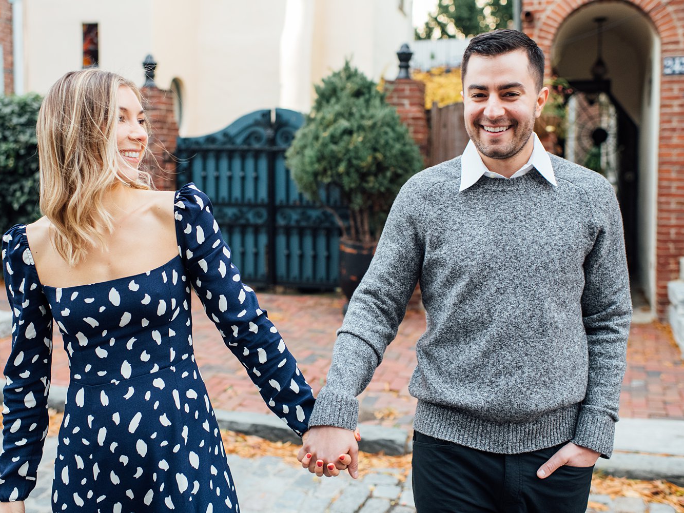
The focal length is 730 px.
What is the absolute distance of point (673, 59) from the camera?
24.7ft

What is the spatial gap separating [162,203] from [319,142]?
5.54 m

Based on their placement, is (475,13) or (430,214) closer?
(430,214)

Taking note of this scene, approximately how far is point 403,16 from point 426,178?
14.0 metres

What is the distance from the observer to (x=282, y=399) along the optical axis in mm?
2007

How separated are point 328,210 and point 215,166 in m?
2.04

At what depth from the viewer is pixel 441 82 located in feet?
32.0

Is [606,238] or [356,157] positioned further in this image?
[356,157]

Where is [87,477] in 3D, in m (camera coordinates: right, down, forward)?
(-0.64, 0.56, 1.85)

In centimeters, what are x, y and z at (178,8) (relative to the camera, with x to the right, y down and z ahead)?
(-261, -395, 1164)

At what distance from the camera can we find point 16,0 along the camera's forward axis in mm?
12498

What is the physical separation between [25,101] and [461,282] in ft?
29.7

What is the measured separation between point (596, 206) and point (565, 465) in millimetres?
702

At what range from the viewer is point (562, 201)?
1975 millimetres

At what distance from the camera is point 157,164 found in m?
2.11

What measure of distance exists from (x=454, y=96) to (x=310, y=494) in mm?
6299

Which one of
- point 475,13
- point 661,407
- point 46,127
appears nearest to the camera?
point 46,127

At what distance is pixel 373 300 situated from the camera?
2102mm

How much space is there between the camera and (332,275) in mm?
9117

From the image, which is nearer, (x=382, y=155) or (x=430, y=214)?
(x=430, y=214)

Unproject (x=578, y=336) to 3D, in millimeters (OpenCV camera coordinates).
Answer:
(640, 218, 1989)

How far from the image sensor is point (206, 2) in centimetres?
1205

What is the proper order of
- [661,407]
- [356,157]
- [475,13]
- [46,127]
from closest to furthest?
1. [46,127]
2. [661,407]
3. [356,157]
4. [475,13]
